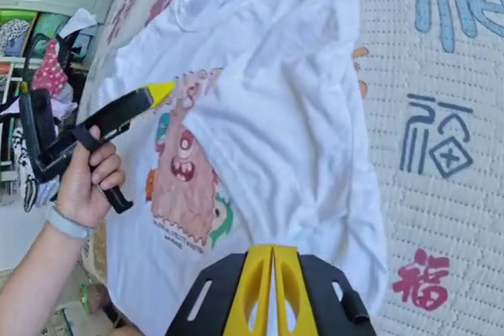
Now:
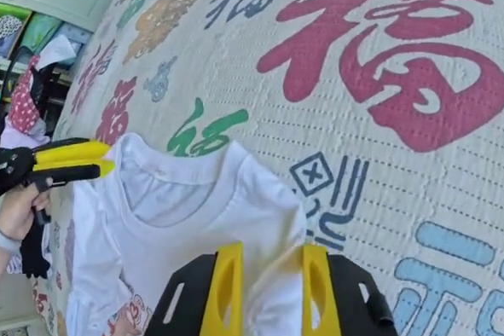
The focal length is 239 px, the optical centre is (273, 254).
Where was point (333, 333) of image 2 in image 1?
moved
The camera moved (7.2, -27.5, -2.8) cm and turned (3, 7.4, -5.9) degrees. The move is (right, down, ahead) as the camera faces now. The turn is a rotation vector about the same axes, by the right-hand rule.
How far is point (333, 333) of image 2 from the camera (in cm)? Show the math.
Same point in image 1: it moved, so can't triangulate
Depth by eye: about 7.4 cm
